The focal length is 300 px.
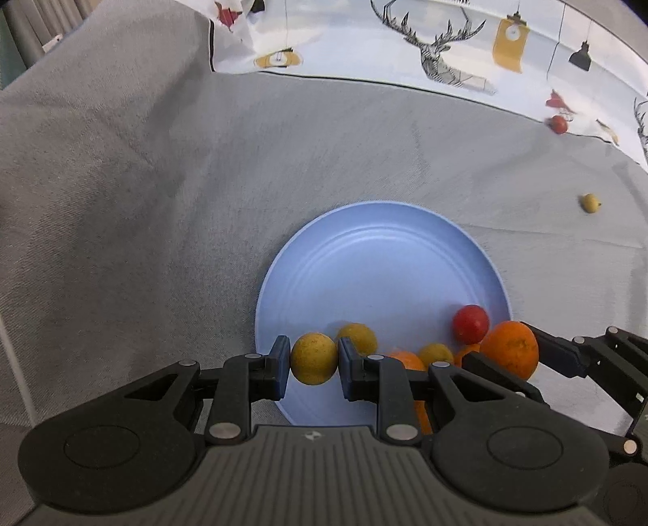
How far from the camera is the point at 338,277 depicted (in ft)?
0.74

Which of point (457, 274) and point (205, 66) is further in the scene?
point (205, 66)

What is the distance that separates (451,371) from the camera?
0.09 metres

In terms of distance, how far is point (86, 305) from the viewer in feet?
0.48

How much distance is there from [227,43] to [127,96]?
208 mm

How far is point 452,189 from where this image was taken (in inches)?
10.66

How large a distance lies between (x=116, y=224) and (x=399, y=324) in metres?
0.21

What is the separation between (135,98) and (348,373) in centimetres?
22.5

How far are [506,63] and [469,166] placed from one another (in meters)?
0.30

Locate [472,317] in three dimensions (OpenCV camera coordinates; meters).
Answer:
(0.115, 0.034, 0.199)

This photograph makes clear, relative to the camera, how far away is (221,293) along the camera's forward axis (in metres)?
0.23

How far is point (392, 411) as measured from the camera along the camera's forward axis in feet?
0.22

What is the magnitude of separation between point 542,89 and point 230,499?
626 mm

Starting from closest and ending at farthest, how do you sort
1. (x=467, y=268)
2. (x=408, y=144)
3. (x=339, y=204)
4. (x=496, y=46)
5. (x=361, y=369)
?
(x=361, y=369), (x=467, y=268), (x=339, y=204), (x=408, y=144), (x=496, y=46)

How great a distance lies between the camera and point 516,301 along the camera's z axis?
229 mm

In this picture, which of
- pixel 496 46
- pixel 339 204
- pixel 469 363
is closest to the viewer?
pixel 469 363

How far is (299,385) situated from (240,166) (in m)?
0.20

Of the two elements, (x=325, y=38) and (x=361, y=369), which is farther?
(x=325, y=38)

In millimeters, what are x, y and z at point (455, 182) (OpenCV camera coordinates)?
(142, -90, 274)

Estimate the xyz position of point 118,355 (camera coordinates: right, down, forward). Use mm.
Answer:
(-135, 58, 169)

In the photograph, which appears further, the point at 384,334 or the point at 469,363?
the point at 384,334

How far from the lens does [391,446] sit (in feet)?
0.17

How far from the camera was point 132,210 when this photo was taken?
0.18 m
